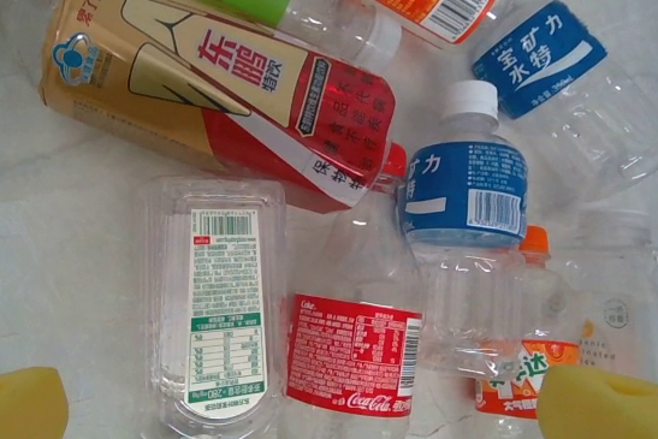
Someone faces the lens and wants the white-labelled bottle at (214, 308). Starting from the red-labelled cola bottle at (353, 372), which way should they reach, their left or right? right
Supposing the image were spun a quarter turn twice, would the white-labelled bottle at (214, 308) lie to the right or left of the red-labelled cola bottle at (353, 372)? right
